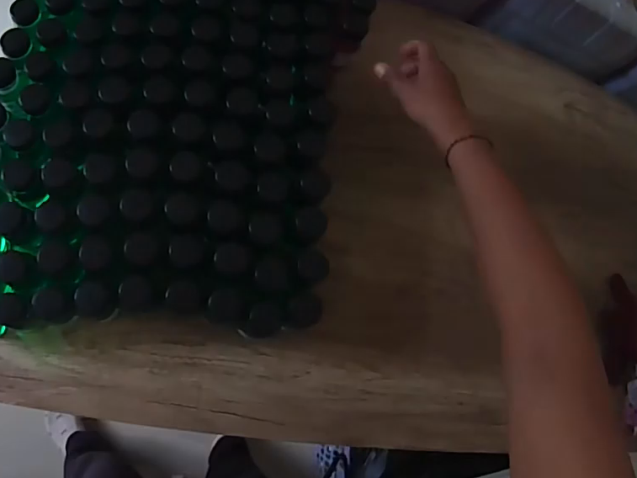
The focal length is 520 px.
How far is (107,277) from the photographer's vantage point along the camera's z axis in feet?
1.43

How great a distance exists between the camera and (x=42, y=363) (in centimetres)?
47.8

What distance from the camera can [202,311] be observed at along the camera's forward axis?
0.46m

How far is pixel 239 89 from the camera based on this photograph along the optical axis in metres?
0.51

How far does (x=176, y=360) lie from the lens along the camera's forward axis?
52.6cm

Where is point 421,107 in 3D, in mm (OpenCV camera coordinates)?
(106, -128, 496)

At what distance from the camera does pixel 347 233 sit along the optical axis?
0.61m

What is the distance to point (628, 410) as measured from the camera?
72.3cm

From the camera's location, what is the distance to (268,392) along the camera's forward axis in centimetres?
54.3

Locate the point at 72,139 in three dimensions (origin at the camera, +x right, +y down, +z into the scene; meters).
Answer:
(-0.227, -0.101, 0.447)

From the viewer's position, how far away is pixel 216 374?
1.744 feet
